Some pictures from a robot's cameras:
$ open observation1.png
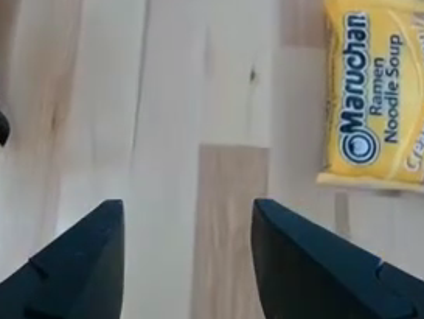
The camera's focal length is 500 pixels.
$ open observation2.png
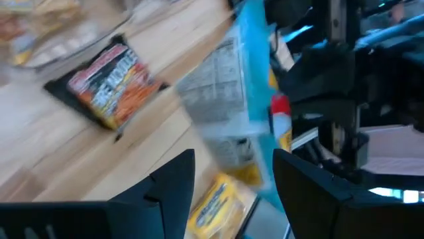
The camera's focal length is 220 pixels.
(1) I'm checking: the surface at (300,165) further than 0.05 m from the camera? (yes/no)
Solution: Yes
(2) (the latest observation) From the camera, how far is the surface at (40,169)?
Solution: ~0.286 m
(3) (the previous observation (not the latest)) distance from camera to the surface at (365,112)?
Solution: ~0.327 m
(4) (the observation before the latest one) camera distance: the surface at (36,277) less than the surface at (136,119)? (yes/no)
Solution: Yes
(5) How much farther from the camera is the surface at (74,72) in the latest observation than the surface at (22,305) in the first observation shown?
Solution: 0.237 m
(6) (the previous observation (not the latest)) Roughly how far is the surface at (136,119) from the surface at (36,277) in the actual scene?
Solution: ~0.271 m
